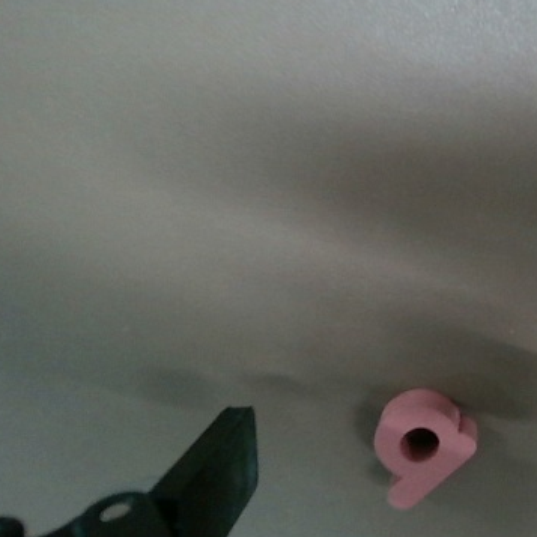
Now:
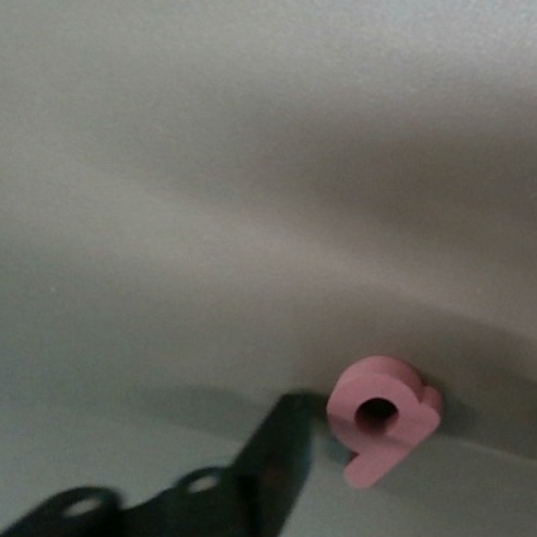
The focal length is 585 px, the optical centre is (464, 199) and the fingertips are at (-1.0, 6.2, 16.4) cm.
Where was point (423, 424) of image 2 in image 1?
[461, 451]
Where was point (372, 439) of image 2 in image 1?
[414, 465]
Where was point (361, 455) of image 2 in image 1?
[404, 478]
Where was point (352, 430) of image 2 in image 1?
[397, 457]
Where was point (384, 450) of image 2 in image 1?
[425, 475]
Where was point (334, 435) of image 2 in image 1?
[380, 460]
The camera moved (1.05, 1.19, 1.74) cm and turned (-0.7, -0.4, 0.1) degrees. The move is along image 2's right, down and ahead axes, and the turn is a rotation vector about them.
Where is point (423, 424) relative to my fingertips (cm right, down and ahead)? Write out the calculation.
Match in image 1: (461, 451)
Lens distortion: small
With the camera's turn undone = (461, 451) rotated by (0.7, 0.4, -0.1) degrees = (466, 443)
Parallax in x = 466 − 423 = 43 px
Pixels from centre = 466 − 464 = 2 px
Depth = (focal length × move right − pixels from centre × move ahead) / parallax = (585 × 1.05 − 2 × 1.74) / 43 = (614.25 − 3.48) / 43 = 610.77 / 43 = 14.2 cm
Right of the camera = (x − centre x) × depth / focal length = (423 − 464) × 14.2 / 585 = -1.0 cm
Down from the camera = (y − centre y) × depth / focal length = (424 − 199) × 14.2 / 585 = 5.5 cm
Offset = (right, down, depth) − fingertips = (-1.0, 5.5, 14.2) − (-1.0, 6.2, 16.4) = (0.0, -0.7, -2.2) cm
Would the fingertips close on that exact spot? yes
